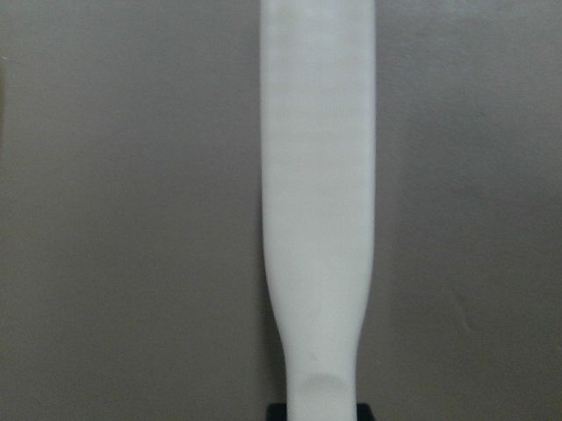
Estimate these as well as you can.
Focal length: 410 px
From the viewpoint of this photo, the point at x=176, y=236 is 258 millimetres away.
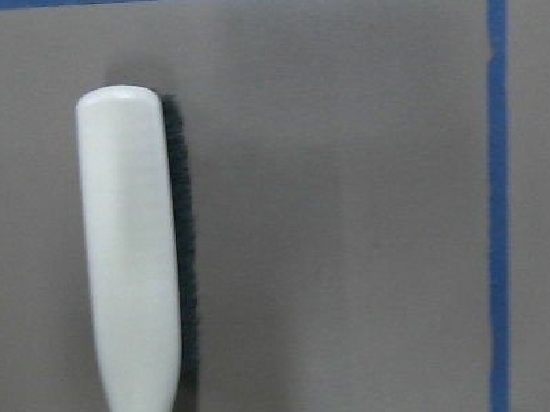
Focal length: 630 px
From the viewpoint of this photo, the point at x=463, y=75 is 331 millimetres away.
